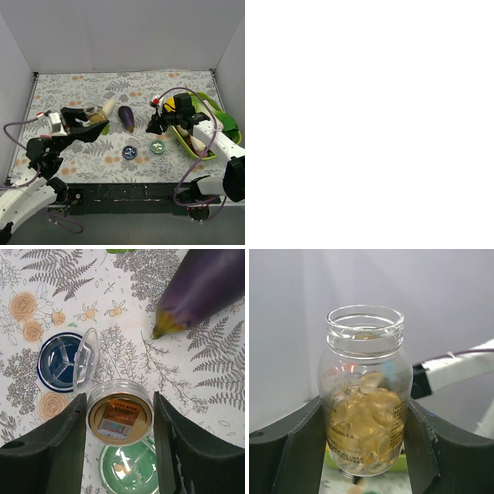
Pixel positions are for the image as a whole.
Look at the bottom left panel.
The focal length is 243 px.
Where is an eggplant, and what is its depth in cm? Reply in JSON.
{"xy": [217, 269], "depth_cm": 23.2}
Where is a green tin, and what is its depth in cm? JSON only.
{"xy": [127, 468], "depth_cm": 26.6}
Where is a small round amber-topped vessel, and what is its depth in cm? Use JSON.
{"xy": [119, 411], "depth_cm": 13.4}
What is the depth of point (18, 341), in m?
0.325
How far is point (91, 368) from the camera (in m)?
0.290
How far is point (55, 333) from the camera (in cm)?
31.7
